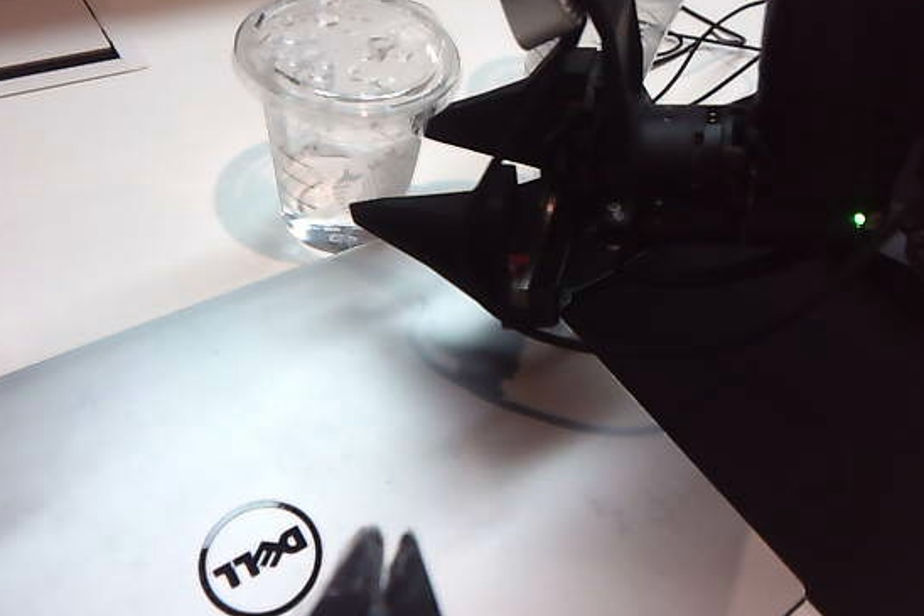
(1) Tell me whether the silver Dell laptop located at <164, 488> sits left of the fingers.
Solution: Yes.
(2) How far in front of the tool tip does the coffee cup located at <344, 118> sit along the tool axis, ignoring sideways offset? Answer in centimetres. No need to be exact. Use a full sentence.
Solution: Measured along the approach axis, the fingertips are short of the coffee cup located at <344, 118> by 23cm.
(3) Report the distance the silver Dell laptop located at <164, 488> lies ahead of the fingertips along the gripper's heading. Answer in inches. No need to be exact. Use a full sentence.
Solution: The axial distance from the jaws to the silver Dell laptop located at <164, 488> is 5in.
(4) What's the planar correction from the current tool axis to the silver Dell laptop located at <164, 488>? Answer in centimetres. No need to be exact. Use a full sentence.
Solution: In the end effector's frame, pointing the fingers straight at the silver Dell laptop located at <164, 488> calls for a shift of 10cm left and 12cm down.
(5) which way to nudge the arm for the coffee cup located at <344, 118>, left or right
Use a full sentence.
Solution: To center on the coffee cup located at <344, 118>, the arm must translate left.
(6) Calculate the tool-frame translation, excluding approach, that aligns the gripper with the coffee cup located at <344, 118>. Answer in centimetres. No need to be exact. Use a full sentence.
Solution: The in-plane displacement from the gripper axis to the coffee cup located at <344, 118> amounts to 4cm left and 2cm down.
